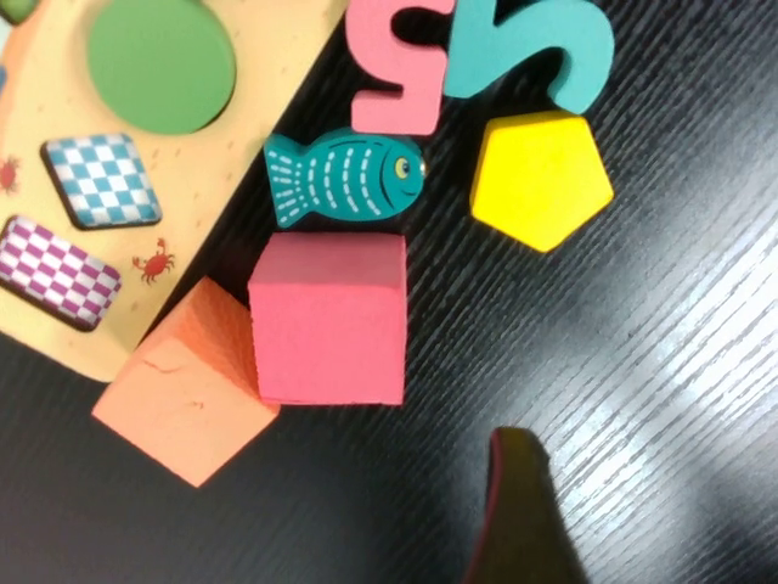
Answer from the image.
the board at pixel (208, 183) camera depth (cm) = 19.5
the pink number at pixel (395, 62) camera depth (cm) = 17.5
the orange cube at pixel (184, 389) camera depth (cm) = 18.9
the pink cube at pixel (330, 316) camera depth (cm) = 17.8
the teal fish at pixel (347, 179) camera depth (cm) = 18.7
required jaw opening for the pink cube at pixel (330, 316) (cm) = 3.7
the teal fish at pixel (347, 179) aperture needed (cm) = 2.3
the teal fish at pixel (347, 179) max extent (cm) = 3.9
